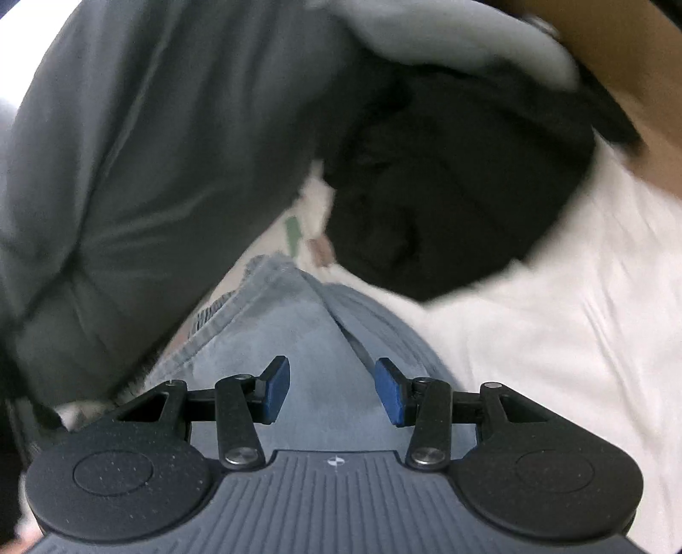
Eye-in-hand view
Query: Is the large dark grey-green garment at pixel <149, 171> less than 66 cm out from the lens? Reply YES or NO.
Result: YES
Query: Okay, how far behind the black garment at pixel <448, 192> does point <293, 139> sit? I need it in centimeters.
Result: About 8.2 cm
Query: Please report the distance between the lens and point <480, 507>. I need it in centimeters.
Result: About 4.0 cm
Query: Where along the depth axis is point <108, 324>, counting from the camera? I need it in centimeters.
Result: About 33.6 cm
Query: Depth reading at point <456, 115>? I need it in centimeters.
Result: About 20.9 cm
